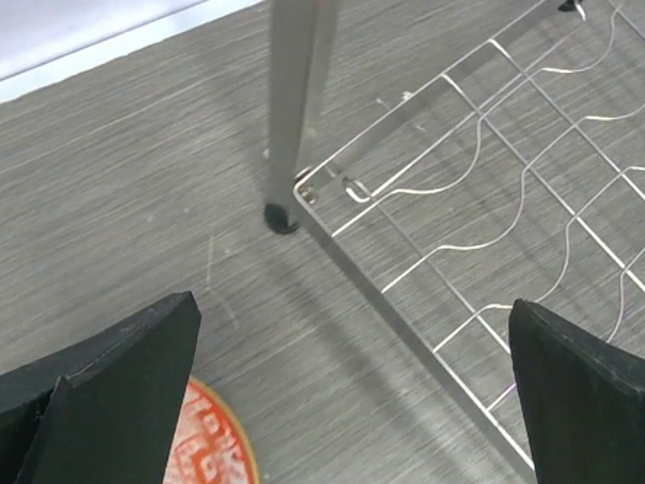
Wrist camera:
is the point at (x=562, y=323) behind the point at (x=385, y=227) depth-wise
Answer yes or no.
no
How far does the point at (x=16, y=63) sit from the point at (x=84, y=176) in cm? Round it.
9
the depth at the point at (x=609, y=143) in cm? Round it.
37
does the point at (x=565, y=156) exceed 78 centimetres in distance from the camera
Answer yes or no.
no
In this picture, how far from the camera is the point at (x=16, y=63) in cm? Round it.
36
